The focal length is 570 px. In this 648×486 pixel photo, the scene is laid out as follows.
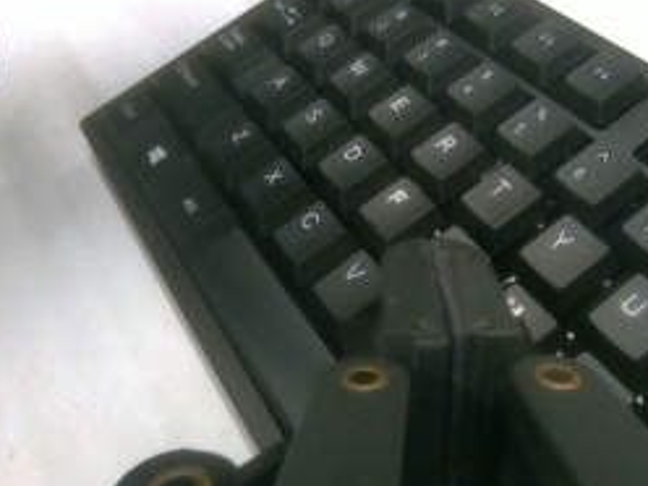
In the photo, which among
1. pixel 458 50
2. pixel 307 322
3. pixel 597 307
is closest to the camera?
pixel 597 307

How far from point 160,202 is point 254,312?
4.6 centimetres

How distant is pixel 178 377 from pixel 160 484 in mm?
92

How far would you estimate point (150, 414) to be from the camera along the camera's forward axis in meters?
0.143

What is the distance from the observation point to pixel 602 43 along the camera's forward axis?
0.140 metres

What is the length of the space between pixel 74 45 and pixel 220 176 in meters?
0.127

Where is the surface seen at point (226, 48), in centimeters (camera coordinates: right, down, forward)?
(-3.0, -6.0, 18.0)

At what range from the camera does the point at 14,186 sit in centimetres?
20.1

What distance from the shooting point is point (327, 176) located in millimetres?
141

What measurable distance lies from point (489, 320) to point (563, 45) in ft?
0.317

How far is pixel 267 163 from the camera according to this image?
15.1cm

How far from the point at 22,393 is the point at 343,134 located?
0.357 feet

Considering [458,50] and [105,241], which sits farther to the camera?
[105,241]

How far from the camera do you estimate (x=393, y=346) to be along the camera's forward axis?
0.241ft

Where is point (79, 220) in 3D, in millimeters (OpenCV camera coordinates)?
(-76, -7, 185)

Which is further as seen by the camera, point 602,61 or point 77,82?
point 77,82

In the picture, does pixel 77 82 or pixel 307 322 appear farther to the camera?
pixel 77 82

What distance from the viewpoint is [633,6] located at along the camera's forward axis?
172mm

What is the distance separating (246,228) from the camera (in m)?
0.146

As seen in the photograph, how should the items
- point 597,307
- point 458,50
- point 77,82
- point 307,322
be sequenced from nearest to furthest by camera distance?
1. point 597,307
2. point 307,322
3. point 458,50
4. point 77,82

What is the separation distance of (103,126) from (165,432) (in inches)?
3.77

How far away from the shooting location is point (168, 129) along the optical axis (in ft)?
0.553

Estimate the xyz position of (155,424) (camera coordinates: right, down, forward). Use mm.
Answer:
(-40, 44, 141)
